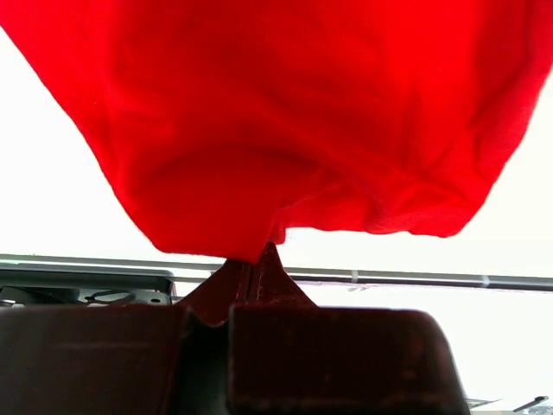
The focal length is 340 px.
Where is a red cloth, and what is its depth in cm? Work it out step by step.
Position in the image: (238, 121)
Edge pixels: (80, 130), (524, 130)
Size in pixels = 524 - 80 = 444 px
Real size: about 15.8 cm
Depth = focal length * real size / size in pixels = 340 * 15.8 / 444 = 12.1 cm
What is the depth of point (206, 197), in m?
0.131
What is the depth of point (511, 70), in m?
0.105
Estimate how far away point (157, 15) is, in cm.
9.2
